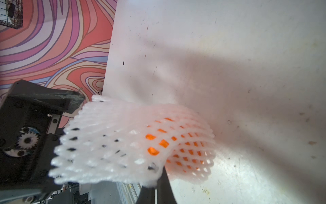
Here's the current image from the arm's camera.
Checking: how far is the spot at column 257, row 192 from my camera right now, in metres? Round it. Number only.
0.11
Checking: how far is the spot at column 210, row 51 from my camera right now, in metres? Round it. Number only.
0.15
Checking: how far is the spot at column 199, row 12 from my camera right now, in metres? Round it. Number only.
0.16
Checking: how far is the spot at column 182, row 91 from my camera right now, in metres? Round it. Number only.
0.18
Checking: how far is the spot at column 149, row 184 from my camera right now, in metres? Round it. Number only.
0.07
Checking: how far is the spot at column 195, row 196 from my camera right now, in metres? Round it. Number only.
0.16
